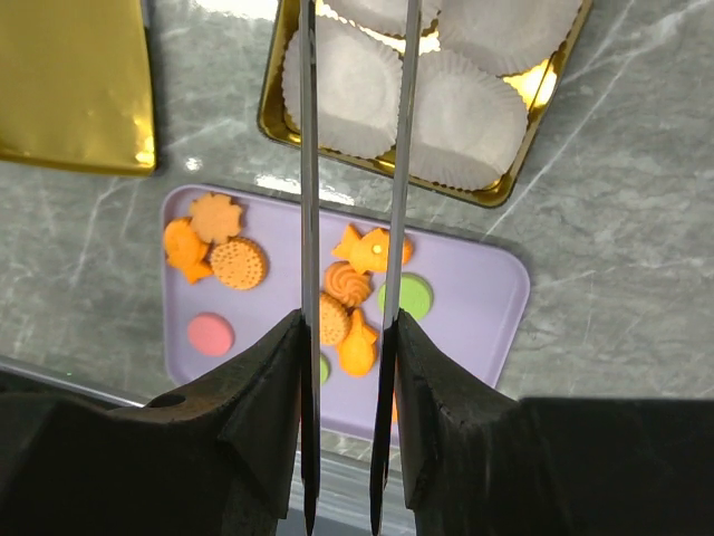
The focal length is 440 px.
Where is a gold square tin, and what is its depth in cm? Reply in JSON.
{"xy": [75, 86], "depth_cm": 34.3}
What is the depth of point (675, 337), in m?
0.35
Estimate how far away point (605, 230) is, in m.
0.33
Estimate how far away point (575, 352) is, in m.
0.37
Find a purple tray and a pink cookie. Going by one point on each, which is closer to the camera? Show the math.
Purple tray: pixel (480, 281), depth: about 35.4 cm
Pink cookie: pixel (212, 335), depth: about 41.2 cm
Compare the depths: 35.4 < 41.2
Closer: purple tray
